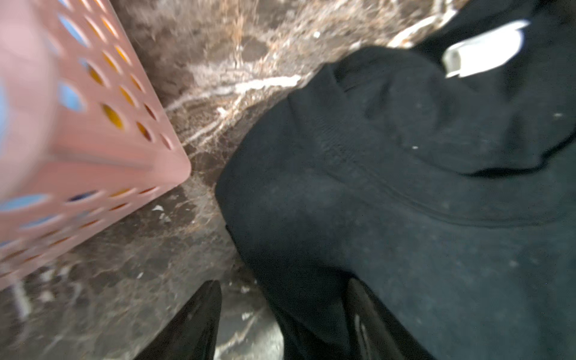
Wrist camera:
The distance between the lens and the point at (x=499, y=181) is 102 mm.
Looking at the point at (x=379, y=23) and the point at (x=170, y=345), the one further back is the point at (x=379, y=23).
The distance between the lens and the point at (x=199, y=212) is 113 mm.
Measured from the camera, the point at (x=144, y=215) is 114 mm away.
